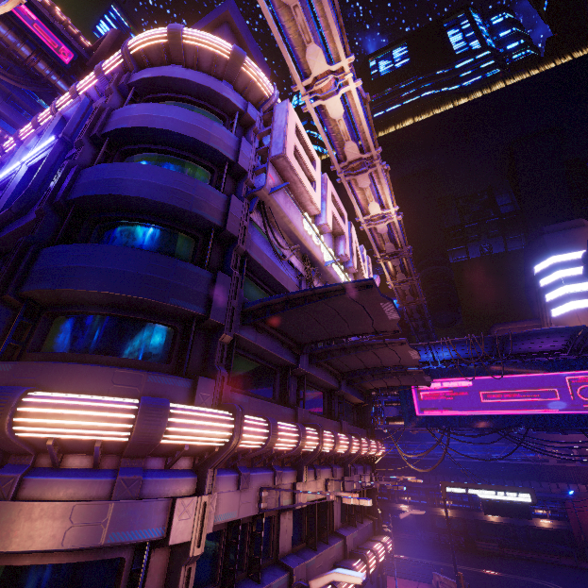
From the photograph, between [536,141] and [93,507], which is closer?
[93,507]

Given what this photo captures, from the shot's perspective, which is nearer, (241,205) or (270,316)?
(270,316)

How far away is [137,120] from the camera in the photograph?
9.93 m

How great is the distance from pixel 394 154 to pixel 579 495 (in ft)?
230

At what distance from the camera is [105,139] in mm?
10166

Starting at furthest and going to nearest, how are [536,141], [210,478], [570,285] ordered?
[536,141]
[570,285]
[210,478]

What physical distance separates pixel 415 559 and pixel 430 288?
46999mm

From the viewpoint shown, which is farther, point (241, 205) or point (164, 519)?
point (241, 205)

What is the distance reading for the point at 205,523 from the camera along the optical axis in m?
6.51

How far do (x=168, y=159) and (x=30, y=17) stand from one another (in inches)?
1484

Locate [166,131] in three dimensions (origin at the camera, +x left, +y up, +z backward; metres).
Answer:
(4.17, 5.32, -9.86)

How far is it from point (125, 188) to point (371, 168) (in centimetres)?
1404

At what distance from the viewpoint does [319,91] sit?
1455 cm

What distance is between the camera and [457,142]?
68.6m

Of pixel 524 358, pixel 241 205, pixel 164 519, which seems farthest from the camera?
pixel 524 358

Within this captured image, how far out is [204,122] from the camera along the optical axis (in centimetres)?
1059

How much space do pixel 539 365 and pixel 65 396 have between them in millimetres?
26295

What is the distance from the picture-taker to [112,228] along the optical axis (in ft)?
28.8

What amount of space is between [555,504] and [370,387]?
3360 cm

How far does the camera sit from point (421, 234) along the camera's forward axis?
253 ft

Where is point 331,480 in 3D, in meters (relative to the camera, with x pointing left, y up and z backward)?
(-1.66, -8.18, -13.26)

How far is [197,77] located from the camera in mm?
11442

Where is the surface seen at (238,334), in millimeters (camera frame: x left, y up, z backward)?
(1703, -1241, -9268)
